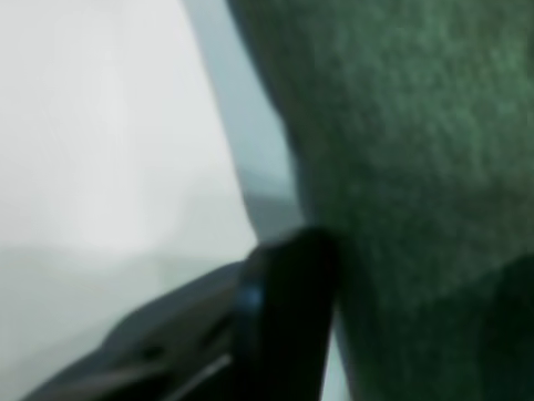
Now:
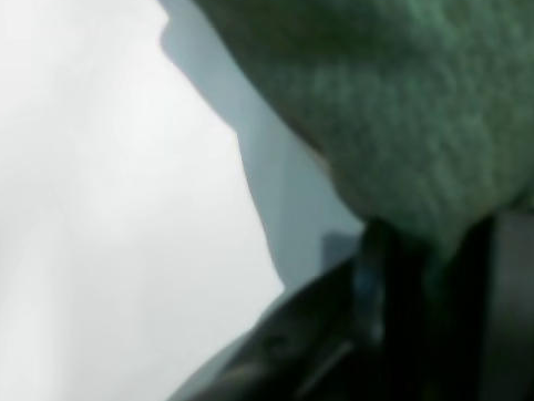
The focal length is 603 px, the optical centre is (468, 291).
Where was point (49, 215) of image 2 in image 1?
out of view
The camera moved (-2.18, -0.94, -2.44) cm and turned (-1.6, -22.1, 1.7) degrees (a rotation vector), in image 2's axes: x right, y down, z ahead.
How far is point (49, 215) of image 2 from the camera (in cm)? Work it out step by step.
Same point in image 1: out of view, so can't triangulate
Estimated depth ≈ 8.9 cm
